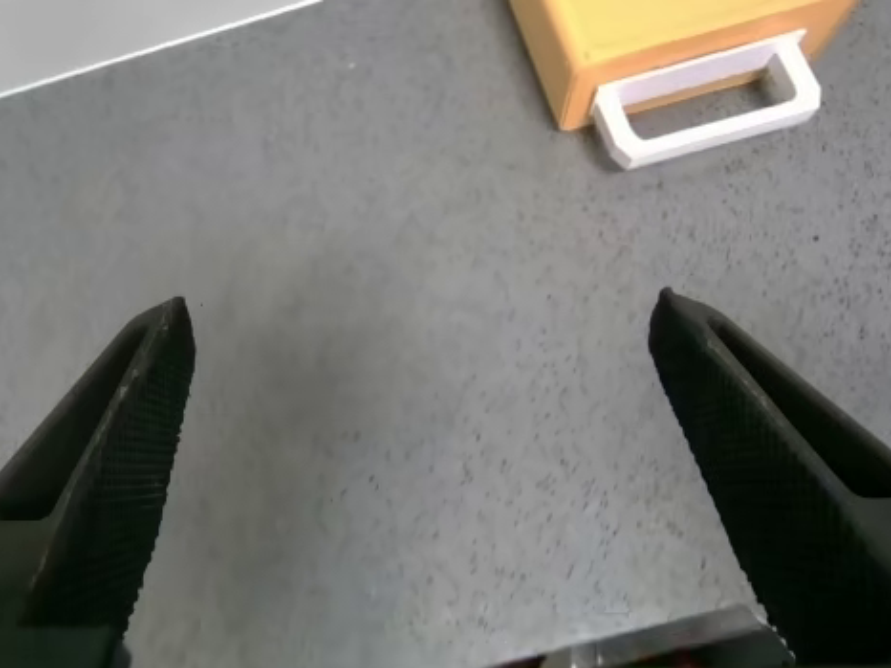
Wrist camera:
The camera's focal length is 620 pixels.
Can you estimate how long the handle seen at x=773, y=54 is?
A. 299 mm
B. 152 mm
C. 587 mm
B
